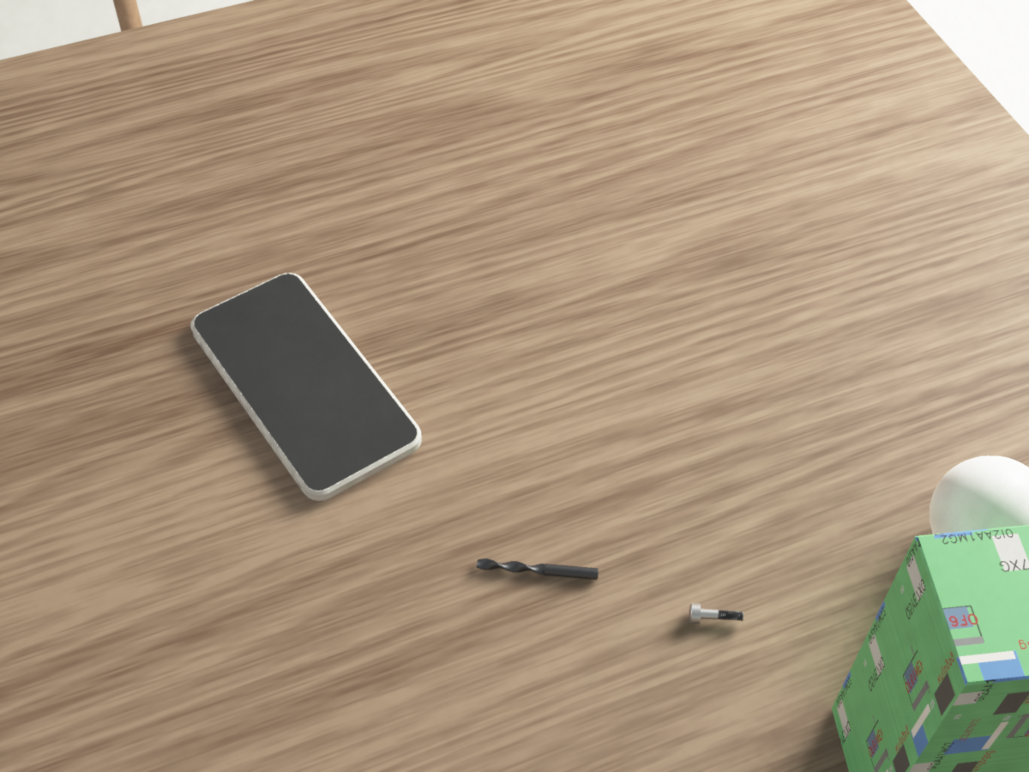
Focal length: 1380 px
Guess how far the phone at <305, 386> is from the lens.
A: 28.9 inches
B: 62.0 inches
A
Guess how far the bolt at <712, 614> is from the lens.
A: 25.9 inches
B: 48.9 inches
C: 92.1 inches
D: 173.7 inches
A
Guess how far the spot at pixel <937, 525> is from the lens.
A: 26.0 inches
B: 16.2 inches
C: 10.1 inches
A
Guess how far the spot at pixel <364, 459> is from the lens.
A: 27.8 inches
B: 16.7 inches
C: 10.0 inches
A
